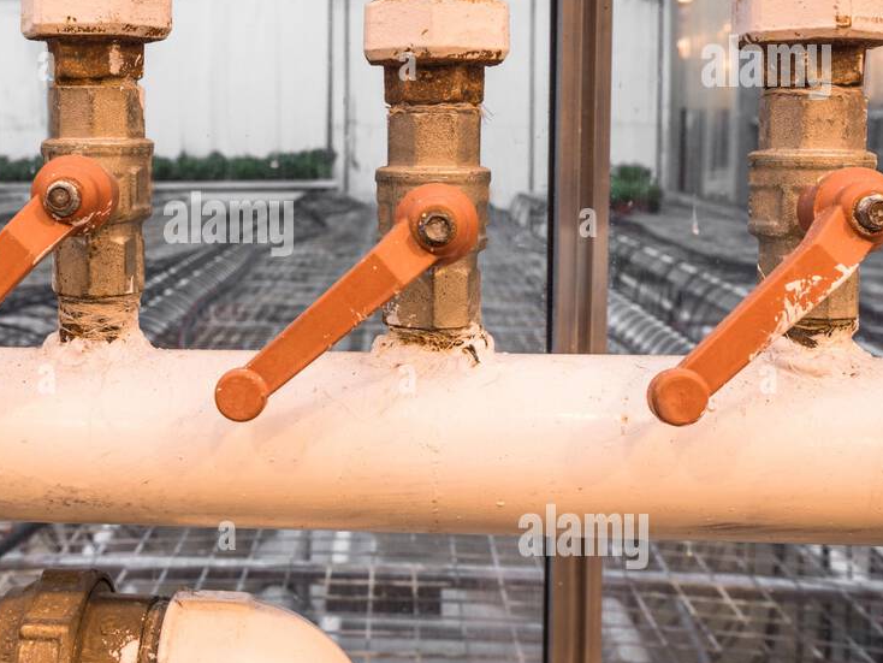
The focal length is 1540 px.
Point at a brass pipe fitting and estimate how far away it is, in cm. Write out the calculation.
Position in the image: (128, 158)
Endpoints: (99, 39), (105, 339)
Apparent size = sqrt((105 - 99)^2 + (339 - 39)^2) = 300 px
True size ≈ 10.0 cm
Depth = focal length * true size / apparent size = 1540 * 10.0 / 300 = 51.3 cm
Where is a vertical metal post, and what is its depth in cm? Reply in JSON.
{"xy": [581, 236], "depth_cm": 67.4}
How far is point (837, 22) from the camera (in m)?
0.479
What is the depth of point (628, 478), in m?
0.476
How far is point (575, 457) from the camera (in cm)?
47.8
